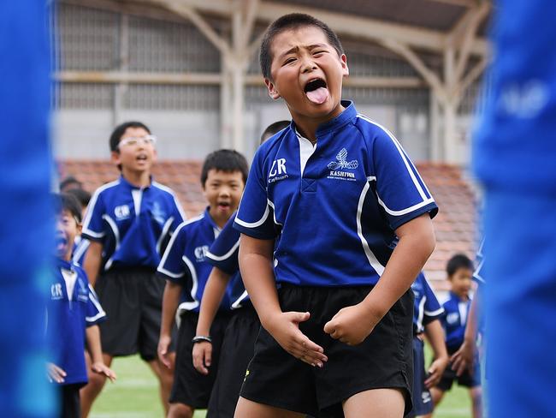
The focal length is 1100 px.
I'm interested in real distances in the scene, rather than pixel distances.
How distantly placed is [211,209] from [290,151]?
7.02 ft

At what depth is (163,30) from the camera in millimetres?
22781

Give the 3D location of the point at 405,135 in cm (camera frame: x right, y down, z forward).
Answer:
(271, -156, 2353)

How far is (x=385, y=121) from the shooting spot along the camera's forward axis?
76.6 feet

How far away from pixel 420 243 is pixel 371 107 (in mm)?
20593

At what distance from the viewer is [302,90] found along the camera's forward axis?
319 centimetres

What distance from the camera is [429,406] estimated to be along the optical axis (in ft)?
19.5

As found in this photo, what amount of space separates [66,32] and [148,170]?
53.6 feet

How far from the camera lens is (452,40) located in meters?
22.5

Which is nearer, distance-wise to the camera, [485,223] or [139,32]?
[485,223]

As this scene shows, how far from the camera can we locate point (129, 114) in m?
22.5

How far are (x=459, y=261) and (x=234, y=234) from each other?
3500mm

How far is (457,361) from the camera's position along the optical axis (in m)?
4.47

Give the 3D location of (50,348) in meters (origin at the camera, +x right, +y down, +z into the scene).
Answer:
(-0.80, 0.49, 3.90)

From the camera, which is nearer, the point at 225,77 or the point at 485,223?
the point at 485,223

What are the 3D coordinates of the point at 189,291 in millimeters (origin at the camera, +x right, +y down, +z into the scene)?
(-450, 419, 5609)

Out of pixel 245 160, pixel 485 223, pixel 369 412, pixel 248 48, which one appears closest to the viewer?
pixel 485 223

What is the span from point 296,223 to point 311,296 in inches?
8.4

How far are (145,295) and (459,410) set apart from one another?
252 centimetres

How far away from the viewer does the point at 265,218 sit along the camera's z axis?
10.9 feet

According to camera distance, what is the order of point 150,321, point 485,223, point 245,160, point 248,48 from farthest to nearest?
1. point 248,48
2. point 150,321
3. point 245,160
4. point 485,223

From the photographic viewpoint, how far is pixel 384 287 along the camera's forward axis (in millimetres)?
2926

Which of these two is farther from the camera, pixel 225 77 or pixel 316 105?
pixel 225 77
